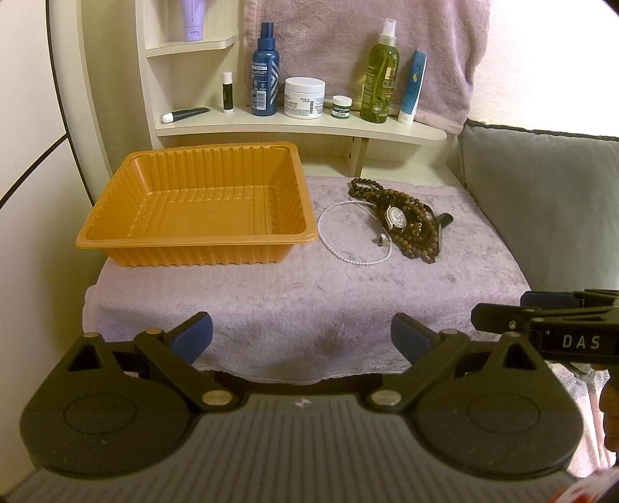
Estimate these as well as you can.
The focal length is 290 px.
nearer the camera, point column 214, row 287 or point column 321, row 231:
point column 214, row 287
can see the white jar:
true
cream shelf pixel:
column 310, row 126
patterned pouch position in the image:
no patterned pouch in this image
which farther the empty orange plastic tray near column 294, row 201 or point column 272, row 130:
point column 272, row 130
